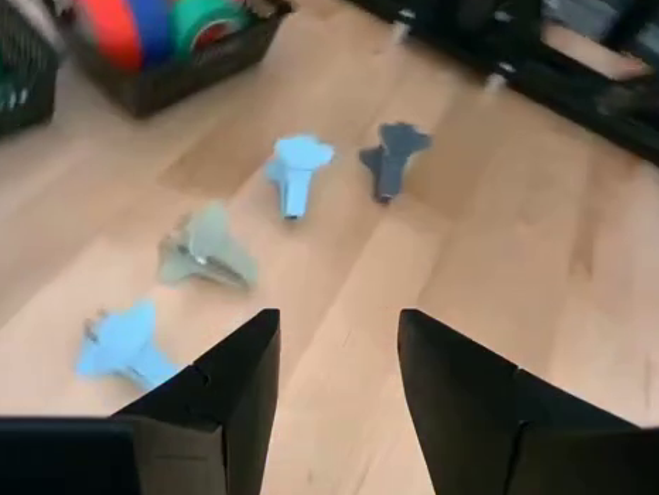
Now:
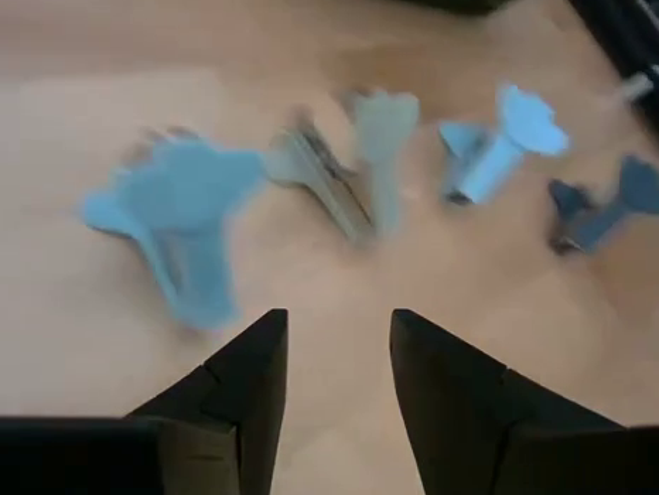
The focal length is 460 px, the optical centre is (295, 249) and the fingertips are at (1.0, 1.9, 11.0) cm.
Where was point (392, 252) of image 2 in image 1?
[267, 279]
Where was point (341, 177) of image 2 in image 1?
[207, 262]
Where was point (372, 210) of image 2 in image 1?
[236, 270]
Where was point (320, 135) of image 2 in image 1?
[181, 243]
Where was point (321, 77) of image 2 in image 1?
[168, 190]
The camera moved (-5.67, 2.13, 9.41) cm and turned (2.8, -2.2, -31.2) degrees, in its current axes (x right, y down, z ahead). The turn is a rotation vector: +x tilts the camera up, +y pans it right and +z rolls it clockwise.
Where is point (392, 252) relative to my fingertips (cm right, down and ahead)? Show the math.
Match in image 1: (267, 279)
Lens distortion: small
Without the rotation = (267, 279) rotated by (-2.8, 2.2, 31.2) degrees = (266, 286)
Shift in x = 266 - 392 = -126 px
Pixels from centre = 266 - 295 = -29 px
Depth = (focal length * move right - pixels from centre * move ahead) / shift = (460 * (-5.67) - (-29) * 9.41) / (-126) = (-2608.2 - (-272.89)) / (-126) = -2335.31 / (-126) = 18.5 cm
Right of the camera = (x - centre x) * depth / focal length = (392 - 295) * 18.5 / 460 = 3.9 cm
Down from the camera = (y - centre y) * depth / focal length = (252 - 249) * 18.5 / 460 = 0.1 cm
From the fingertips = (right, down, depth) - fingertips = (3.9, 0.1, 18.5) - (1.0, 1.9, 11.0) = (2.9, -1.8, 7.5) cm
Between the fingers? no
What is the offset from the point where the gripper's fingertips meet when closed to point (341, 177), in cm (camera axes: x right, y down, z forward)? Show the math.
Match in image 1: (207, 262)
Lens distortion: small
Without the rotation = (207, 262) rotated by (-2.8, 2.2, 31.2) degrees = (224, 241)
Shift in x = 224 - 341 = -117 px
Pixels from centre = 224 - 295 = -71 px
Depth = (focal length * move right - pixels from centre * move ahead) / shift = (460 * (-5.67) - (-71) * 9.41) / (-117) = (-2608.2 - (-668.11)) / (-117) = -1940.09 / (-117) = 16.6 cm
Right of the camera = (x - centre x) * depth / focal length = (341 - 295) * 16.6 / 460 = 1.7 cm
Down from the camera = (y - centre y) * depth / focal length = (177 - 249) * 16.6 / 460 = -2.6 cm
From the fingertips = (right, down, depth) - fingertips = (1.7, -2.6, 16.6) - (1.0, 1.9, 11.0) = (0.7, -4.5, 5.6) cm
Between the fingers? no
